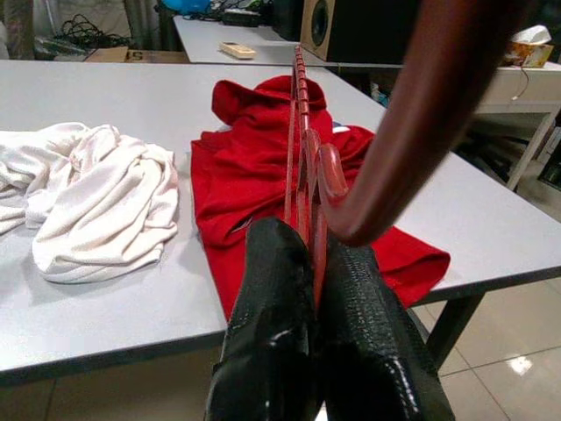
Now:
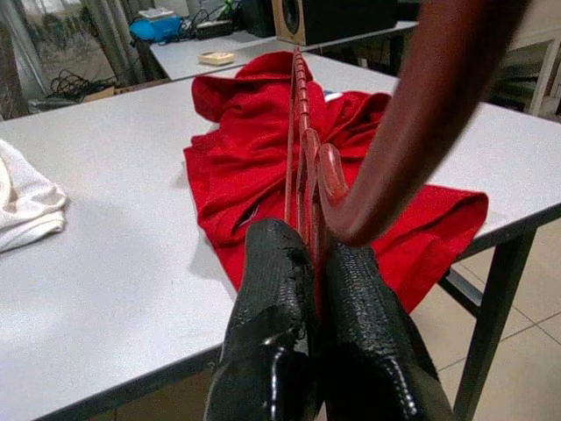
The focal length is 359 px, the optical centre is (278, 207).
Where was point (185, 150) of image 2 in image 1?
[193, 142]
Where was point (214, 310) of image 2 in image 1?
[195, 303]
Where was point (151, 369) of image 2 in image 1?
[131, 345]
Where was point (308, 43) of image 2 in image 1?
[328, 59]
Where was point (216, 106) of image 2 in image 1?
[232, 111]
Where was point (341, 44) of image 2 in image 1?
[360, 68]
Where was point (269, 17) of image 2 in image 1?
[297, 21]
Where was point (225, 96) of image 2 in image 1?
[243, 103]
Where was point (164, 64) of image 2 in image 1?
[185, 42]
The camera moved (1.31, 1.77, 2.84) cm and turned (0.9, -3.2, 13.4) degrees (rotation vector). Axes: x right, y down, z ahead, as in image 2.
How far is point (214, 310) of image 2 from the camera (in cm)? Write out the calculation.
In image 1: (195, 303)
Lens distortion: small
Corrected for the turn = (195, 303) rotated by (-0.9, 3.2, -13.4) degrees = (240, 322)
Disparity in x = 240 - 214 = 26 px
Pixels from centre = 240 - 278 = -38 px
Depth = (focal length * move right - pixels from centre * move ahead) / disparity = (359 * 1.31 - (-38) * 2.84) / 26 = (470.29 - (-107.92)) / 26 = 578.21 / 26 = 22.2 cm
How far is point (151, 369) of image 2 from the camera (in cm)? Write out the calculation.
In image 1: (131, 345)
Lens distortion: small
Corrected for the turn = (131, 345) rotated by (-0.9, 3.2, -13.4) degrees = (189, 377)
Disparity in x = 189 - 151 = 38 px
Pixels from centre = 189 - 278 = -89 px
Depth = (focal length * move right - pixels from centre * move ahead) / disparity = (359 * 1.31 - (-89) * 2.84) / 38 = (470.29 - (-252.76)) / 38 = 723.05 / 38 = 19.0 cm
